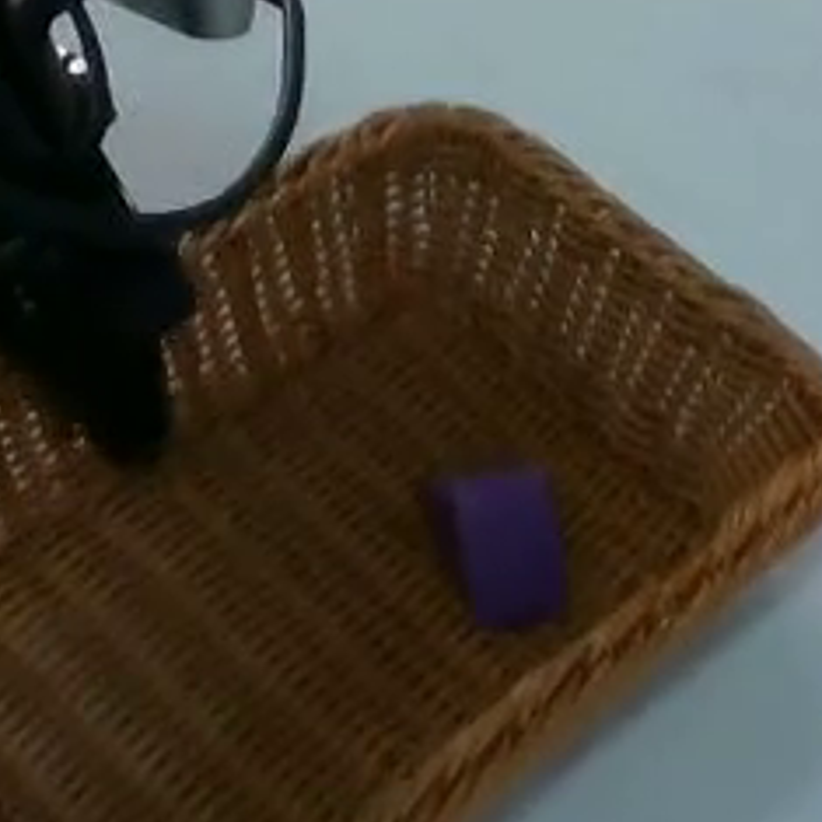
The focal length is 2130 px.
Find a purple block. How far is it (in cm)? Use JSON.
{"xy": [498, 529], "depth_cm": 61.9}
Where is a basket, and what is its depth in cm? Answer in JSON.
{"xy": [173, 711], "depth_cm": 60.2}
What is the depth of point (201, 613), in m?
0.624
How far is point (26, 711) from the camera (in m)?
0.598
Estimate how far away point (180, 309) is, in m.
0.574
